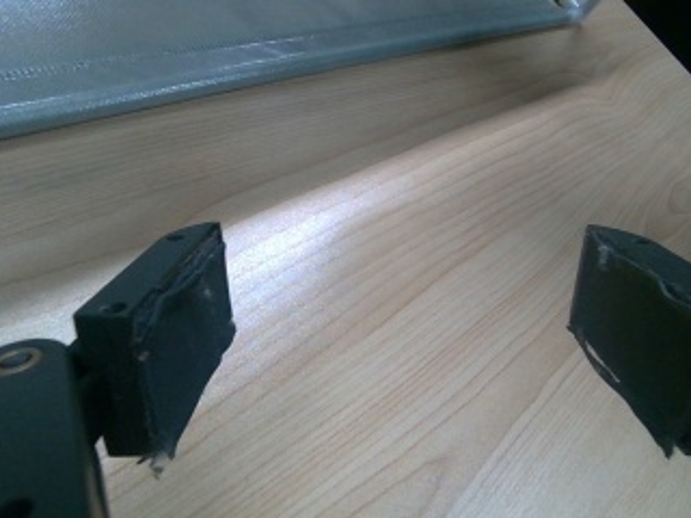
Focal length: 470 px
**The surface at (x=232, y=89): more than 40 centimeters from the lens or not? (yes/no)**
No

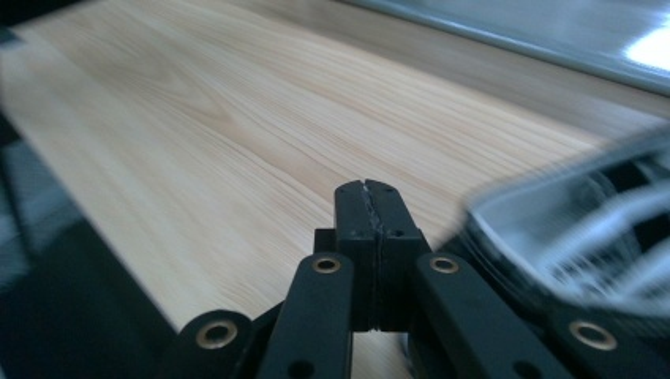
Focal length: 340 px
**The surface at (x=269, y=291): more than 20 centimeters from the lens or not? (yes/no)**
No

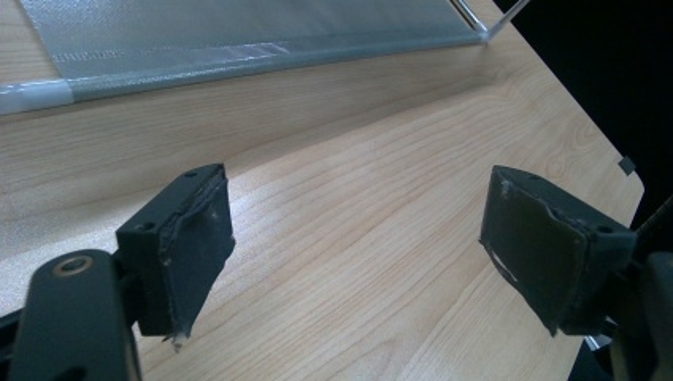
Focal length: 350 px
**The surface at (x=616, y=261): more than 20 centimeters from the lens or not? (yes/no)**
No

